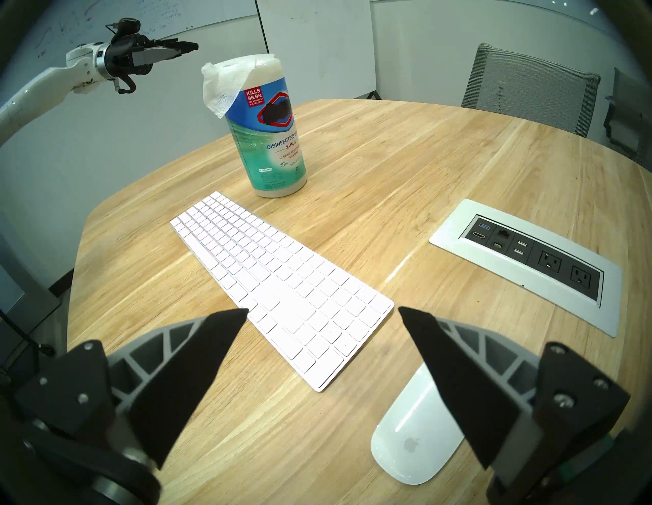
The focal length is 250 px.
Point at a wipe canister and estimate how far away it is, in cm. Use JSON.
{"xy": [245, 88], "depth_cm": 32.0}
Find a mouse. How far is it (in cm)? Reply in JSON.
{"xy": [417, 435], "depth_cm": 16.2}
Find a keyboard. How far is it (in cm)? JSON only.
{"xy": [313, 311], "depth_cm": 26.4}
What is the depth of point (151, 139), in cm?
158.8
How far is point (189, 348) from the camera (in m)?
0.073
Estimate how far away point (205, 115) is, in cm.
176.0
